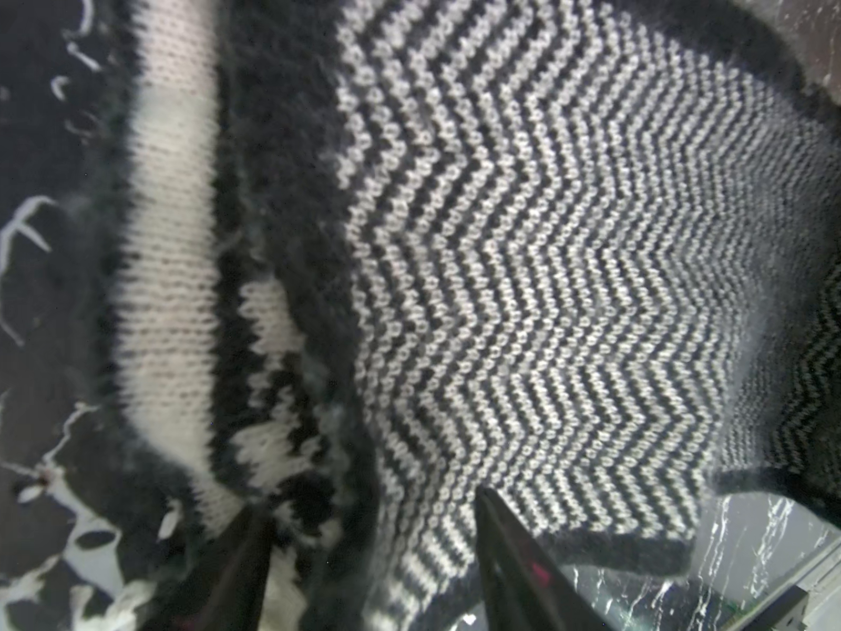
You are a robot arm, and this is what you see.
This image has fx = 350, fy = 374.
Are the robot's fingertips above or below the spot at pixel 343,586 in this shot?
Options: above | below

above

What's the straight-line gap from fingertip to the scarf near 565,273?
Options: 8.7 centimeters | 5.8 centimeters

8.7 centimeters

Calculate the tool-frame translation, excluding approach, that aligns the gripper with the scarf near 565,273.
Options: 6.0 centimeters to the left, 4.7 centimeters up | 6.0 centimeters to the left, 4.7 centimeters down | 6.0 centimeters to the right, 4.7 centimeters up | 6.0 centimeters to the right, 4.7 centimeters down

6.0 centimeters to the right, 4.7 centimeters up

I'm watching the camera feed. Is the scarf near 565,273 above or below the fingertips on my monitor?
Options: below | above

above

